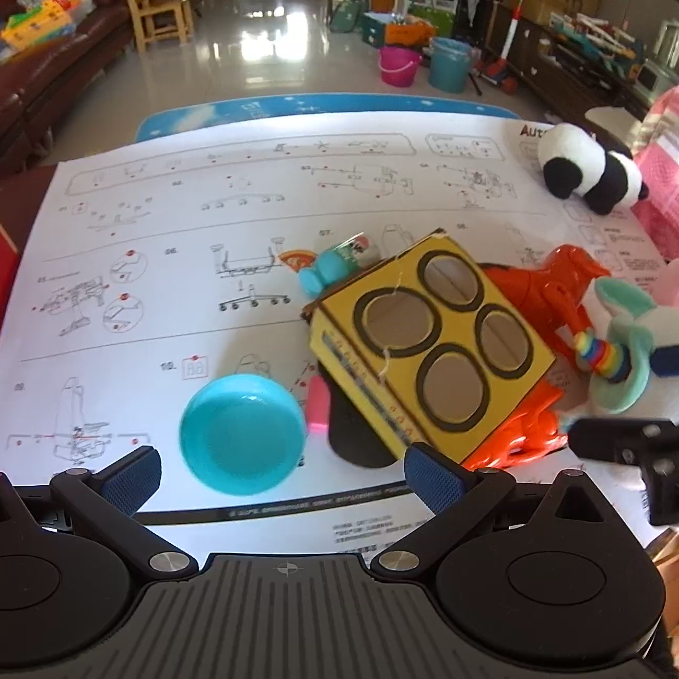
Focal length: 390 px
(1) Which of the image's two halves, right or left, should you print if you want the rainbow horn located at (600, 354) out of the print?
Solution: Left
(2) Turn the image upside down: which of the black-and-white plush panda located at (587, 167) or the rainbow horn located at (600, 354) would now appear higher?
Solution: The rainbow horn
